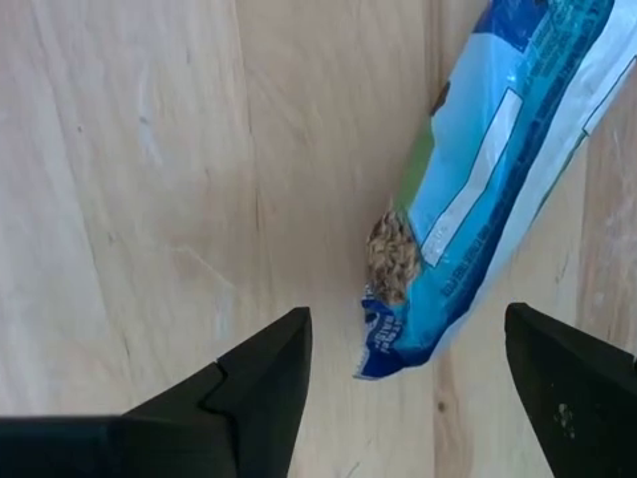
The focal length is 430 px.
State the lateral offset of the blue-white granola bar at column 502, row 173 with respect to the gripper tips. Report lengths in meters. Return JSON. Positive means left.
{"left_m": -0.020}
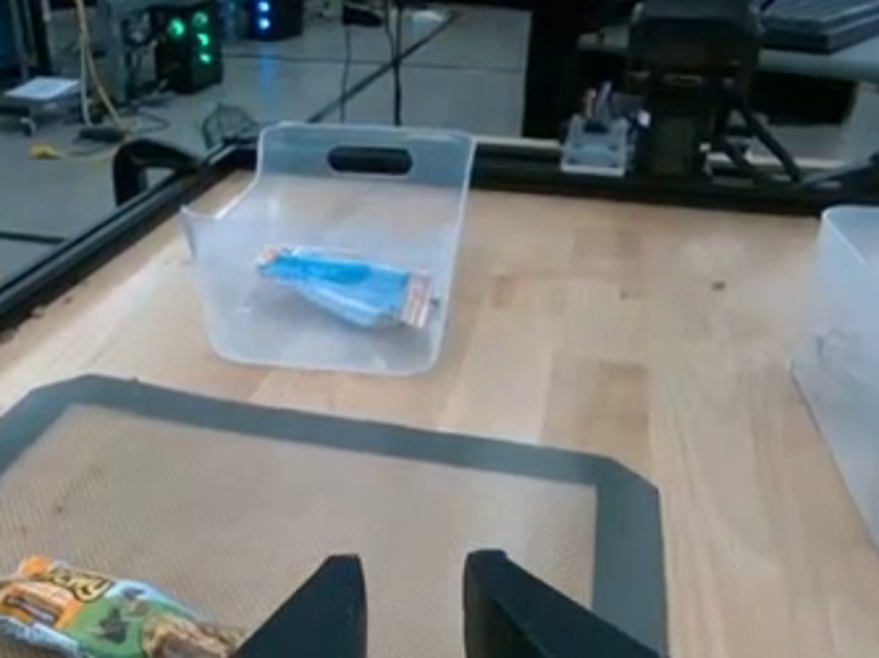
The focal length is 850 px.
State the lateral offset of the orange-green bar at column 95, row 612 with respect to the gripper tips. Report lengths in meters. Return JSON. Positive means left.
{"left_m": 0.085}
